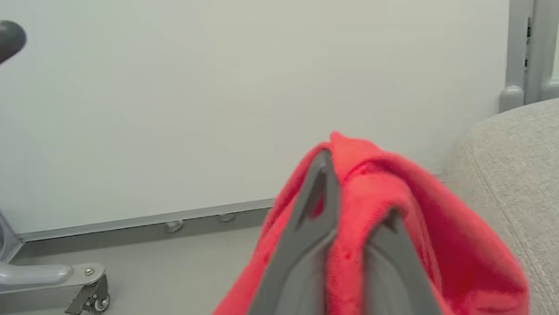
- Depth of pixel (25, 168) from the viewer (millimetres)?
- ~816 millimetres
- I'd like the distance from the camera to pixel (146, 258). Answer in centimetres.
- ~88.7 centimetres
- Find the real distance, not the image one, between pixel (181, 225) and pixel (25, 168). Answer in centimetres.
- ~30.1 centimetres
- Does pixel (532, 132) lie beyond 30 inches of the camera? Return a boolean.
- False
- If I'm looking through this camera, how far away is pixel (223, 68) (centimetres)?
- ~68.8 centimetres
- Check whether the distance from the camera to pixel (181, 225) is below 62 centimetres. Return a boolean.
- False
